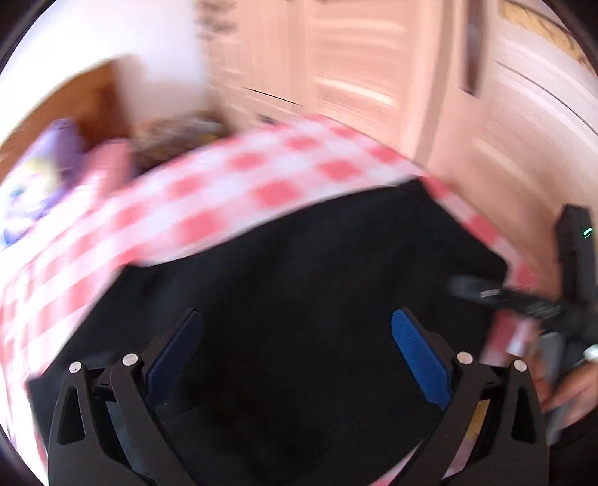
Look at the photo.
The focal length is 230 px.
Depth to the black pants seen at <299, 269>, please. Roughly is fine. ~0.20 m
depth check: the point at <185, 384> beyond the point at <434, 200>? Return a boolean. false
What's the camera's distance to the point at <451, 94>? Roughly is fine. ~0.23 m
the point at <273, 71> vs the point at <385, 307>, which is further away the point at <273, 71>
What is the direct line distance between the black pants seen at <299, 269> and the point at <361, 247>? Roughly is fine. ~0.06 m
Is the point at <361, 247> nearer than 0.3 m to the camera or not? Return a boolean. true
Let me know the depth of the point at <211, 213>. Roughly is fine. ~0.27 m
